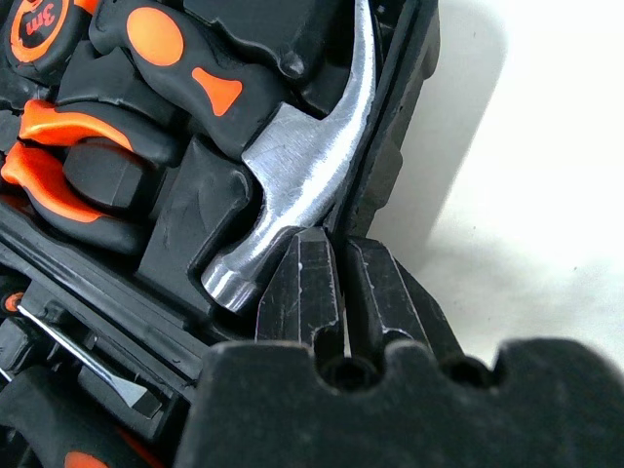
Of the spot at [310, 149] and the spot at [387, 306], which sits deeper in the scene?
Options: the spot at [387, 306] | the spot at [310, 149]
the spot at [310, 149]
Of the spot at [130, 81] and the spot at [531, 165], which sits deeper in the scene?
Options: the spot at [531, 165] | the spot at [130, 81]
the spot at [130, 81]
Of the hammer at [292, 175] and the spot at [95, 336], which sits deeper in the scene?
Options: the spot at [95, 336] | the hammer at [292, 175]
the spot at [95, 336]
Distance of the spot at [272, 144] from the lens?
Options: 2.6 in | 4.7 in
4.7 in
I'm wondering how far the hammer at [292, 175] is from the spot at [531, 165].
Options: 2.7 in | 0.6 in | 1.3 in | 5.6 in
2.7 in
